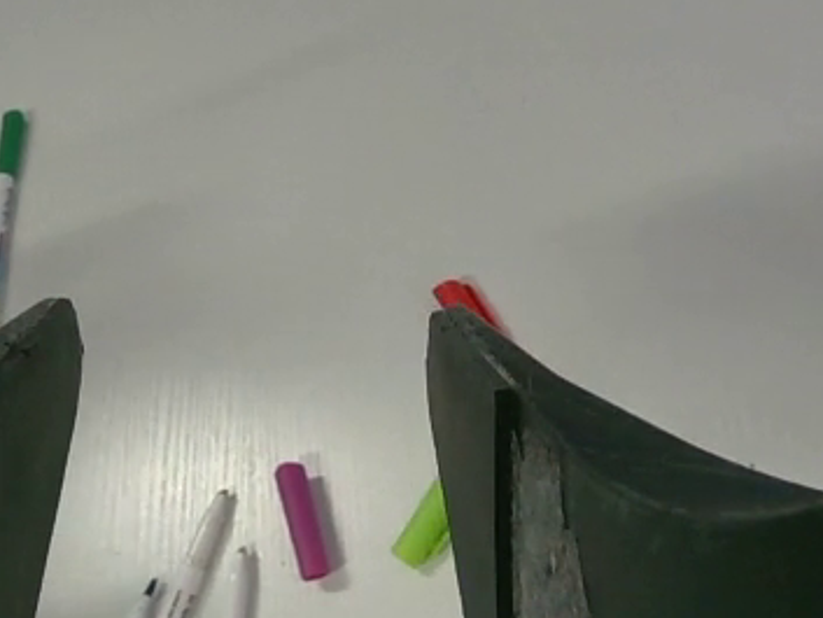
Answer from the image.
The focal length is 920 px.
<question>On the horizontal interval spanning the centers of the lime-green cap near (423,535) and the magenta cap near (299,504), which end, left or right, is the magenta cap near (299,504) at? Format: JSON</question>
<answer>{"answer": "left"}</answer>
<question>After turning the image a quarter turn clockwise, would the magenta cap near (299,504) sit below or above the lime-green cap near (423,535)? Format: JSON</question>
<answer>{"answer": "above"}</answer>
